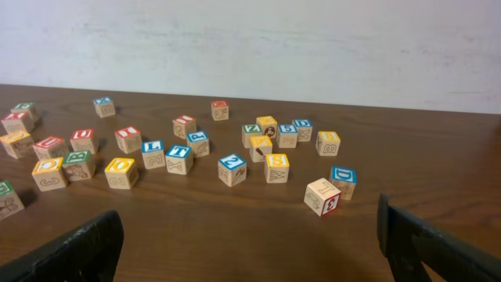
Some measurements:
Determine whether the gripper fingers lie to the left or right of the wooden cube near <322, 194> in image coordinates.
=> Left.
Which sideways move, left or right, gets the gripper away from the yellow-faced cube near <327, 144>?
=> Left.
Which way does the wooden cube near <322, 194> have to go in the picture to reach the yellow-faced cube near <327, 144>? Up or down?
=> Up.
